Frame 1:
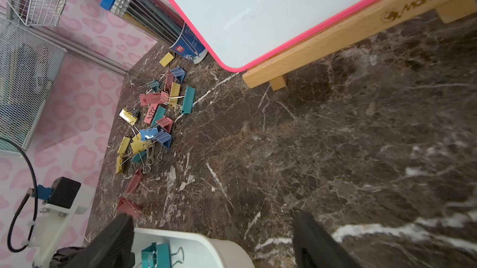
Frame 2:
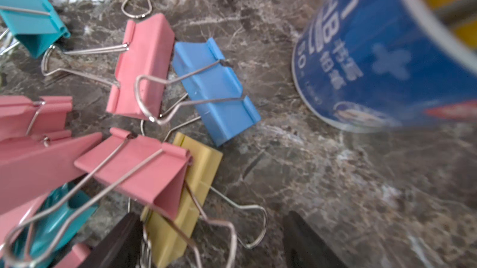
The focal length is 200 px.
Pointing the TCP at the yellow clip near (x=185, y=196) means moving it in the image up.
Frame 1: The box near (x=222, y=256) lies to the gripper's right.
